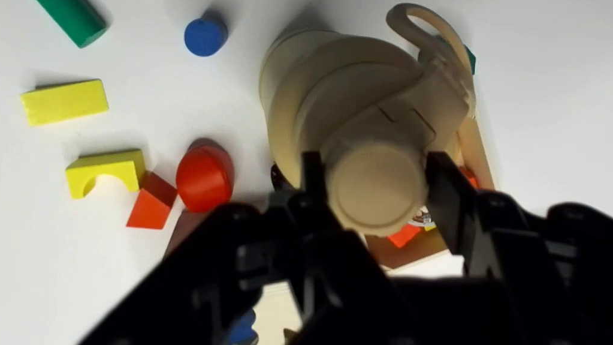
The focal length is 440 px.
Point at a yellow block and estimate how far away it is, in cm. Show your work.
Position in the image: (56, 104)
Edges: (25, 110), (104, 93)
Size in pixels = sqrt((104 - 25)^2 + (110 - 93)^2) = 81 px
Physical size: about 6.8 cm
Depth = focal length * physical size / size in pixels = 440 * 6.8 / 81 = 36.9 cm
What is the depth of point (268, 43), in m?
0.402
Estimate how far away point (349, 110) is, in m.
0.186
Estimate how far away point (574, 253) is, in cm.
11.4
